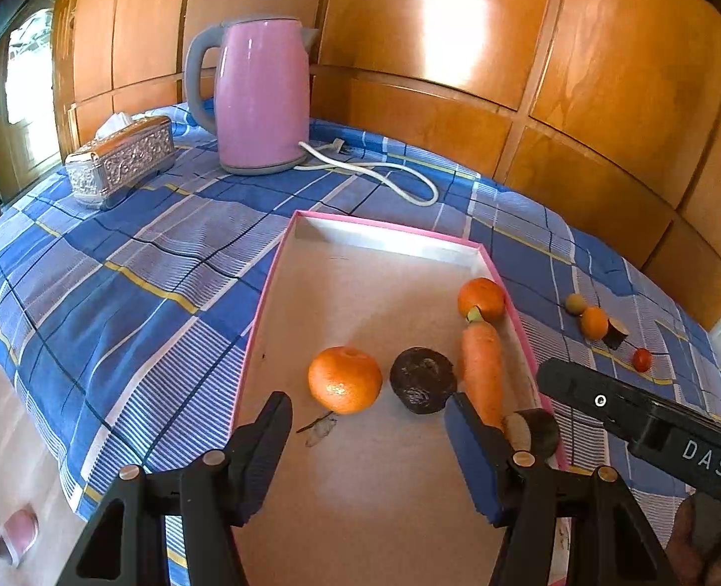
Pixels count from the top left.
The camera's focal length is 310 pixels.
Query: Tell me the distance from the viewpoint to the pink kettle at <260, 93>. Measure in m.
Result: 0.330 meters
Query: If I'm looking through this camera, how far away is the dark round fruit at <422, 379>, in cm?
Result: 17.1 centimeters
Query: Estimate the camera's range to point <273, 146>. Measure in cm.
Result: 38.3 centimeters
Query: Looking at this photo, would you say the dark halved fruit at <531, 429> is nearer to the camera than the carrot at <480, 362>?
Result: yes
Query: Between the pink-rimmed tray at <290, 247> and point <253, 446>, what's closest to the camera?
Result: point <253, 446>
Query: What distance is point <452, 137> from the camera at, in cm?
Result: 47.0 centimeters
